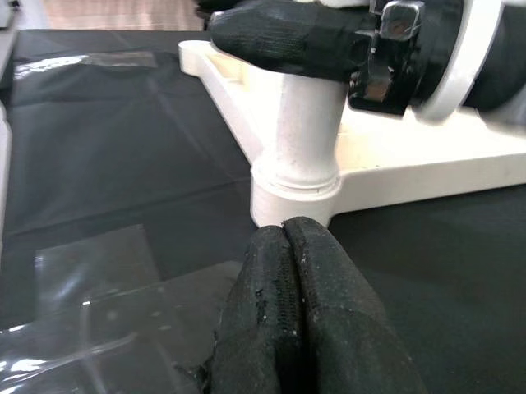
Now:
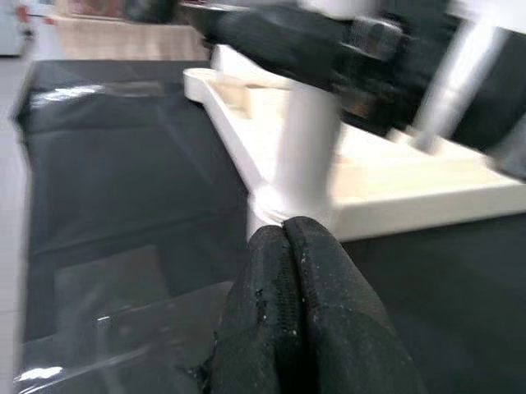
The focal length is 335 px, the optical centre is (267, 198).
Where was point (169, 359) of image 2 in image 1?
[161, 348]
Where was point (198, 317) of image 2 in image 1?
[193, 301]
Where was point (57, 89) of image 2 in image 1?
[40, 60]
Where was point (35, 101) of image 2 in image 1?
[16, 72]
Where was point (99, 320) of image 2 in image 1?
[83, 305]
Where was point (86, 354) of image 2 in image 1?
[69, 342]
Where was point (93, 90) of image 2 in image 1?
[79, 61]
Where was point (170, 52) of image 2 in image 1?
[163, 22]
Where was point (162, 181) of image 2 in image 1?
[153, 156]
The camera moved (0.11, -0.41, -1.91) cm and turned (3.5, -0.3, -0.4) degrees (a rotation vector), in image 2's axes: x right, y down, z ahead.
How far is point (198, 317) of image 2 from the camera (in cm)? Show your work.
Match in image 1: (193, 301)
Lens distortion: small
With the camera's turn undone = (193, 301) rotated by (-3.5, 0.3, 0.4) degrees = (193, 323)
Disparity in y = 323 - 317 = 6 px, too small to triangulate
Estimated depth ≈ 18.2 cm
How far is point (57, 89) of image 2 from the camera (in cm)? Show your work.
Match in image 1: (40, 60)
Lens distortion: small
With the camera's turn undone = (40, 60) rotated by (-3.5, 0.3, 0.4) degrees = (49, 82)
Disparity in x = 49 - 57 = -8 px, too small to triangulate
Estimated depth ≈ 44.0 cm
